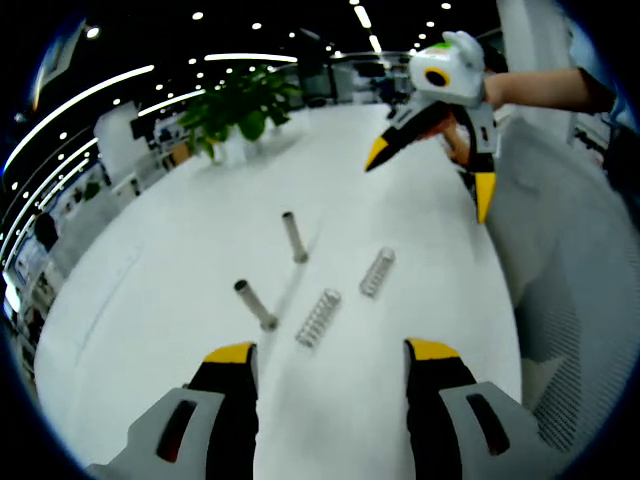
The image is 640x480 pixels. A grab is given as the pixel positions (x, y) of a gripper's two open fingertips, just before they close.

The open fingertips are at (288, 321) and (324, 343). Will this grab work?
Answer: No

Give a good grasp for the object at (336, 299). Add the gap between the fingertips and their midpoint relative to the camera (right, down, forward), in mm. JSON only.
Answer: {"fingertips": [[298, 292], [342, 329]], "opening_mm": 57, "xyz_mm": [-6, 56, 177]}

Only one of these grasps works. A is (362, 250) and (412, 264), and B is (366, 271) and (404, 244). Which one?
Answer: A

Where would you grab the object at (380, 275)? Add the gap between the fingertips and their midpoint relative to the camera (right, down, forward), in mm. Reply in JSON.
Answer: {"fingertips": [[363, 251], [409, 268]], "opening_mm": 52, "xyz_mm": [60, 15, 206]}

